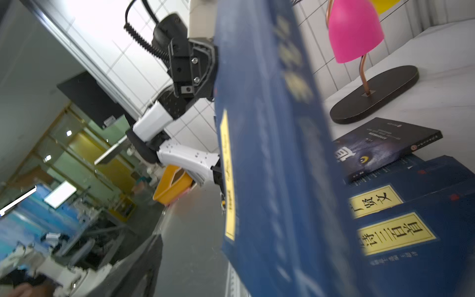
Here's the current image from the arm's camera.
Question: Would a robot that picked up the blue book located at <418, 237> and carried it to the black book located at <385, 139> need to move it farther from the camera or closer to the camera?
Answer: farther

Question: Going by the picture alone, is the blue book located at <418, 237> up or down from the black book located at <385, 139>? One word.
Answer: down

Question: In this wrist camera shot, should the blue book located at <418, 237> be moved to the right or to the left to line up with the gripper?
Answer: left

